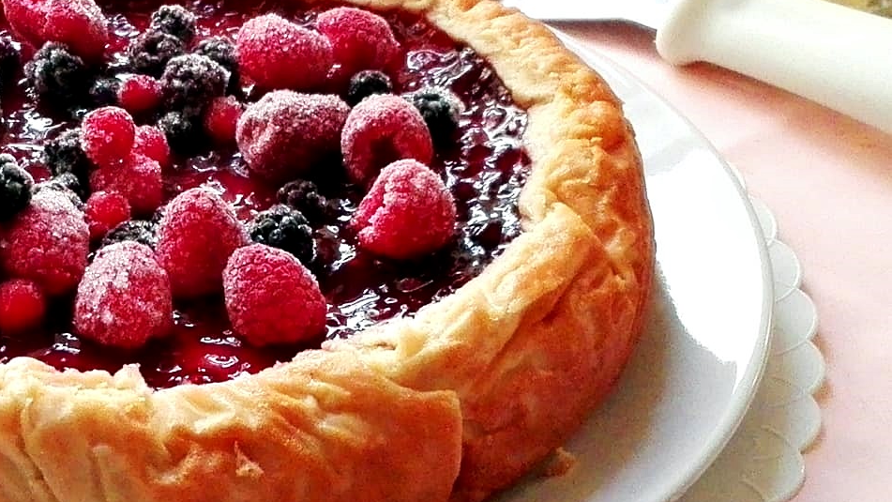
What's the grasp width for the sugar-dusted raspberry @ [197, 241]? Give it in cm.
2.0 centimetres.
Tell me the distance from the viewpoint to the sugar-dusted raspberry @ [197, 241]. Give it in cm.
42.4 centimetres.
